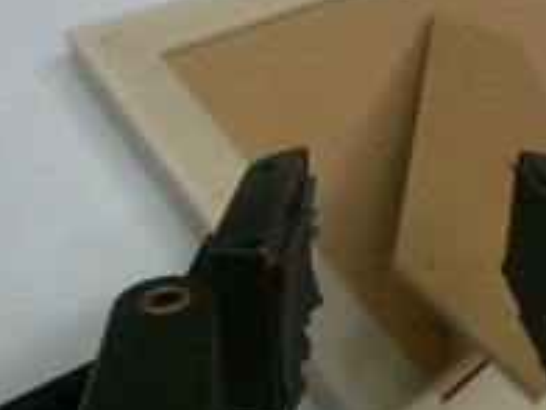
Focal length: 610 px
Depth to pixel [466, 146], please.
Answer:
17.8 cm
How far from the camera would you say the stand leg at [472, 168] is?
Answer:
16.9 cm
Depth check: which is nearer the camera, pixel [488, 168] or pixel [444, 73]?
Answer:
Pixel [488, 168]
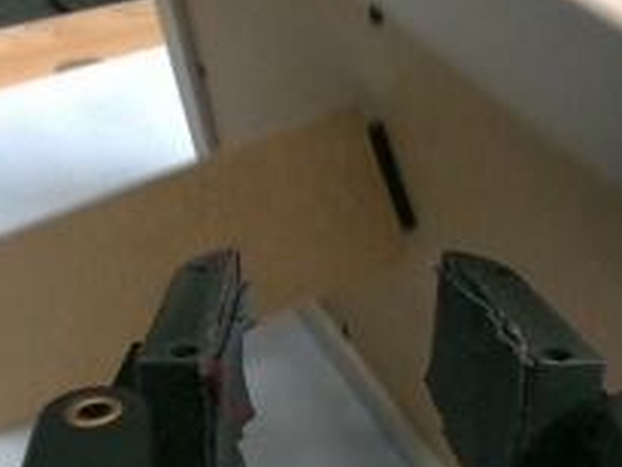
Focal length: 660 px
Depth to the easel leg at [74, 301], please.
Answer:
18.9 cm
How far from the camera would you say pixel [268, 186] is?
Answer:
16.7 cm
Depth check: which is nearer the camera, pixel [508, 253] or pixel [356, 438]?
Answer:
Pixel [508, 253]
